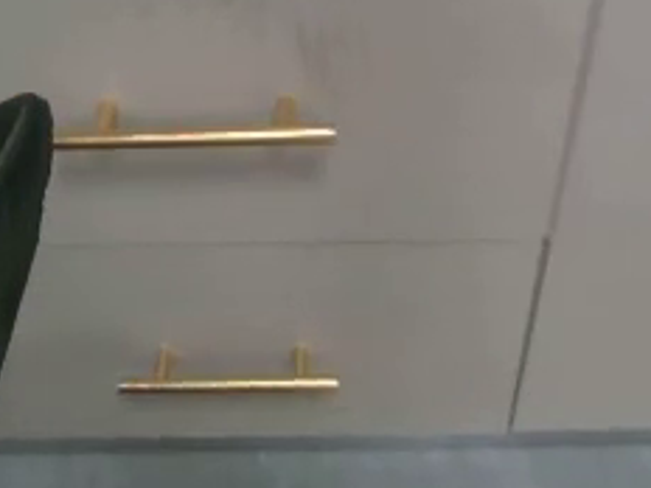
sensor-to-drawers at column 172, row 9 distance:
16 inches
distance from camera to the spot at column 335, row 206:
20 inches
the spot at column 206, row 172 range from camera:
19 inches
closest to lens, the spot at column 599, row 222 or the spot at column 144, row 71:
The spot at column 144, row 71
